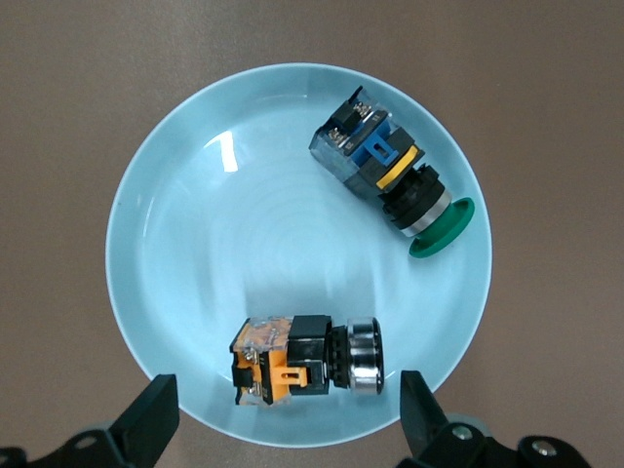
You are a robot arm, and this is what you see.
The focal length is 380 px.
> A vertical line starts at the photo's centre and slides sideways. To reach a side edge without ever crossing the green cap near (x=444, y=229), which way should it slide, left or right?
left
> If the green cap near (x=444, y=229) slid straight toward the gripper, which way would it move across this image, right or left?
left
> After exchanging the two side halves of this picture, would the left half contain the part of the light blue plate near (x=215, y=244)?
no
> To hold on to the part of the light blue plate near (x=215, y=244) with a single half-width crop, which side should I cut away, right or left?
right
